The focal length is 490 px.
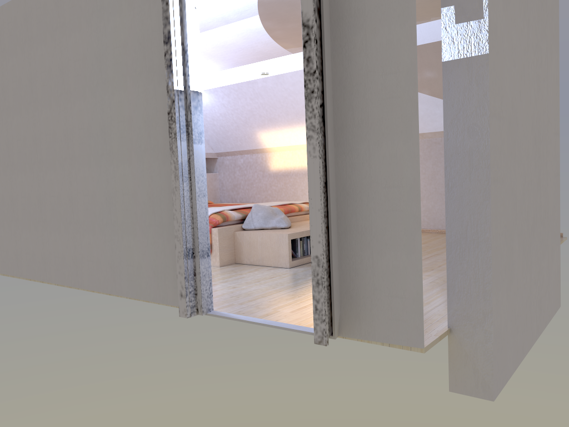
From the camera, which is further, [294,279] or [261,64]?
[261,64]

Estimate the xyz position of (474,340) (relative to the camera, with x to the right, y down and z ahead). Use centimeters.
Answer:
(93, 62, 240)

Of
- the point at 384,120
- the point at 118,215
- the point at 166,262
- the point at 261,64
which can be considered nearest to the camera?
the point at 384,120

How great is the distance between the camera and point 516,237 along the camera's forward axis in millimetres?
2714

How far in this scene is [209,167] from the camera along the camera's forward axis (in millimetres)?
8913

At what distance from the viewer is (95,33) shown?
11.4ft

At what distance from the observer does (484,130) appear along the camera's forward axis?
2.29m

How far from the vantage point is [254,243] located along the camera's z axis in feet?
14.9

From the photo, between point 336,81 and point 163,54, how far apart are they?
129 centimetres

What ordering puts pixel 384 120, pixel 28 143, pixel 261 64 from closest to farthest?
pixel 384 120, pixel 28 143, pixel 261 64

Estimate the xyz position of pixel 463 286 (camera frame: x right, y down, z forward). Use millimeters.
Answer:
(873, 354, 2408)

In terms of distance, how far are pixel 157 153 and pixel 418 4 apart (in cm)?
303

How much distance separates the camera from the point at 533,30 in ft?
9.99

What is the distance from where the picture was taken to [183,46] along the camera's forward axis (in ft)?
9.27

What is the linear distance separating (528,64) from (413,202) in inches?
56.5

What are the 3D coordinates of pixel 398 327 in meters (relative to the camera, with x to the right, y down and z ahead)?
(0.52, 0.52, 2.25)

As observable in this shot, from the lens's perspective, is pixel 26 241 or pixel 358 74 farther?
pixel 26 241

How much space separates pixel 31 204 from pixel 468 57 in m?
3.67

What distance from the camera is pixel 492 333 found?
2.34 metres

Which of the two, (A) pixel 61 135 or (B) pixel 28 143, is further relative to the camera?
(B) pixel 28 143

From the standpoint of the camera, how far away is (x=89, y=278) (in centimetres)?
379

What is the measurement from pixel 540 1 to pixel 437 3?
1589 millimetres

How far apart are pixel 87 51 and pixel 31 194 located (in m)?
1.42
